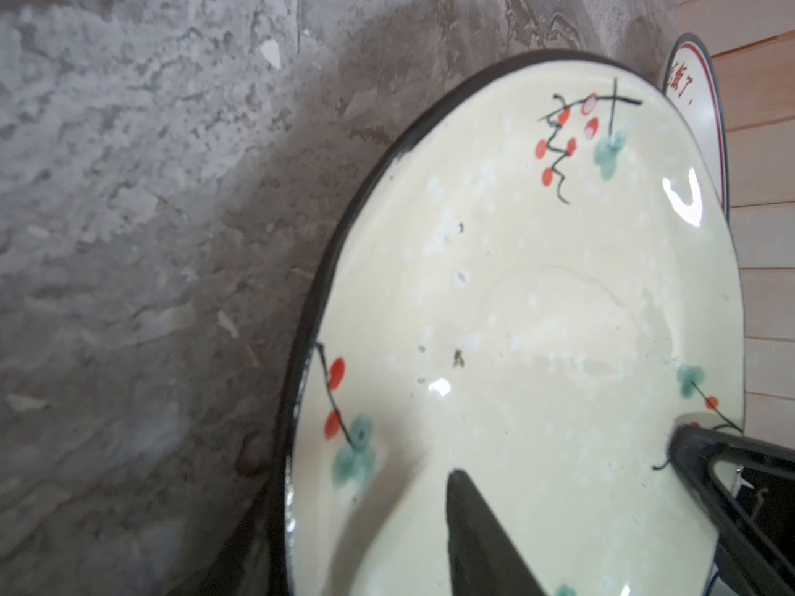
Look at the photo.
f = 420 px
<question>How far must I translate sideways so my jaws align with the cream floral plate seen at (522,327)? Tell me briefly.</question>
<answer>49 millimetres to the right, approximately.</answer>
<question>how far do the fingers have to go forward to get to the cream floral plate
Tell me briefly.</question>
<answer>47 millimetres from the fingertips.</answer>
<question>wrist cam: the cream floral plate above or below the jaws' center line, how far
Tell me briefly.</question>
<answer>Just 9 millimetres up.</answer>
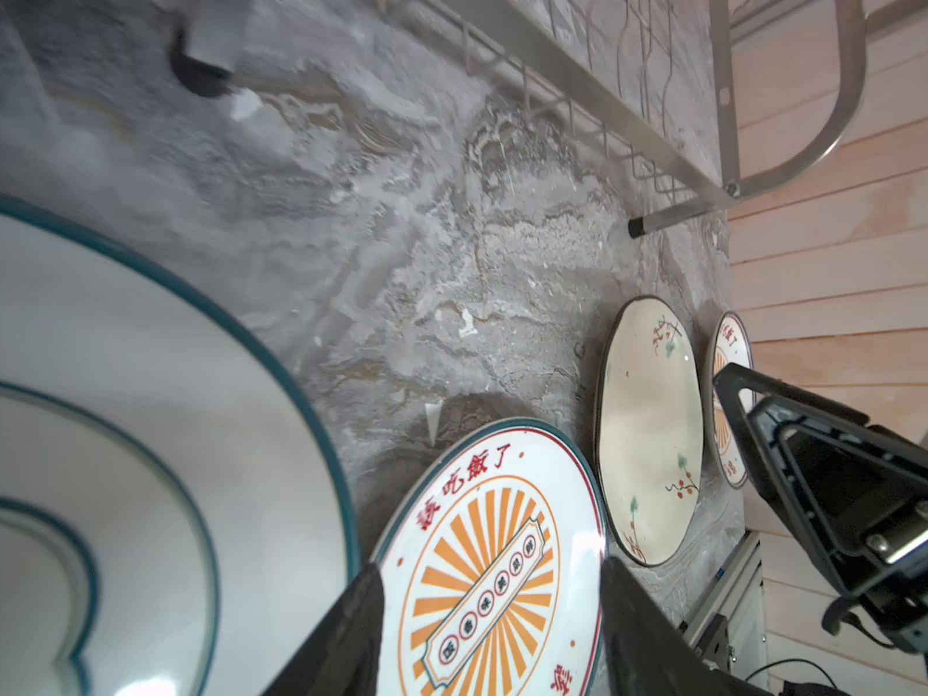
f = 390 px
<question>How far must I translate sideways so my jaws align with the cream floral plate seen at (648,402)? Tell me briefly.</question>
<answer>135 millimetres to the right, approximately.</answer>
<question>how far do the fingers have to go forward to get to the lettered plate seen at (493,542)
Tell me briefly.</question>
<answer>73 millimetres from the fingertips.</answer>
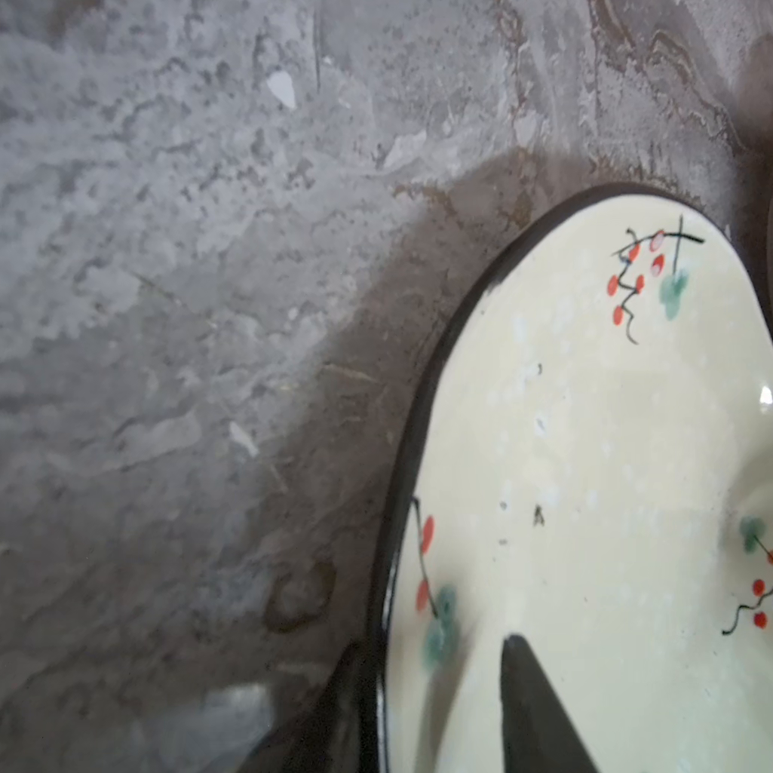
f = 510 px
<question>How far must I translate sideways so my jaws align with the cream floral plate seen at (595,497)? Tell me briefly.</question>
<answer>41 millimetres to the right, approximately.</answer>
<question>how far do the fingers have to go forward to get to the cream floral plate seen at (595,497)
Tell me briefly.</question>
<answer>42 millimetres from the fingertips.</answer>
